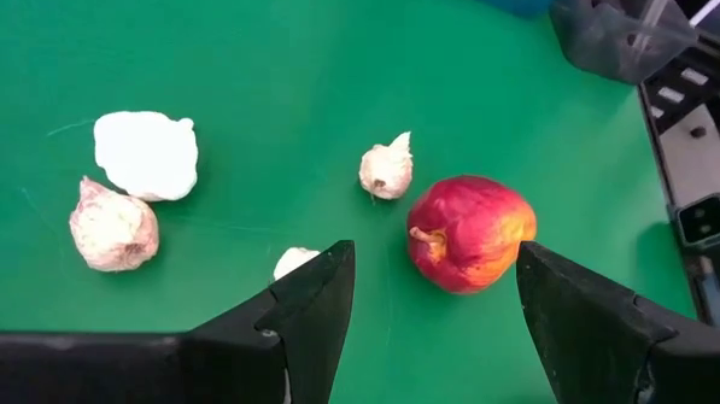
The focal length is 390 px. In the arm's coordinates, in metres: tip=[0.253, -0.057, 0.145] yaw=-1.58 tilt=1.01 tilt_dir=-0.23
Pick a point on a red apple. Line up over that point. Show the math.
Red apple: at (470, 217)
Where the gripper would land: (320, 370)
Error right in the image ≈ 0.067 m
Error up in the image ≈ 0.073 m
Image right, in the arm's axes = (cos(yaw), sin(yaw)) = (cos(-1.58), sin(-1.58)) = (-0.009, -1.000)
Image up, in the arm's axes = (-sin(yaw), cos(yaw)) = (1.000, -0.009)
Move = error right * image right + error up * image up = 0.067 * (-0.009, -1.000) + 0.073 * (1.000, -0.009) = (0.072, -0.068) m
Target = tip + move = (0.253, -0.057) + (0.072, -0.068) = (0.325, -0.125) m
Length of the move = sqrt(0.072^2 + (-0.068)^2) = 0.099 m
Lined up before moving (within 0.02 m)? 0.099 >= 0.02, so no
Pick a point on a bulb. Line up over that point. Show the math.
Bulb: at (387, 160)
Where the gripper would land: (320, 370)
Error right in the image ≈ 0.028 m
Error up in the image ≈ 0.133 m
Image right, in the arm's axes = (cos(yaw), sin(yaw)) = (cos(-1.58), sin(-1.58)) = (-0.009, -1.000)
Image up, in the arm's axes = (-sin(yaw), cos(yaw)) = (1.000, -0.009)
Move = error right * image right + error up * image up = 0.028 * (-0.009, -1.000) + 0.133 * (1.000, -0.009) = (0.133, -0.029) m
Target = tip + move = (0.253, -0.057) + (0.133, -0.029) = (0.386, -0.086) m
Length of the move = sqrt(0.133^2 + (-0.029)^2) = 0.136 m
Lined up before moving (within 0.02 m)? 0.136 >= 0.02, so no
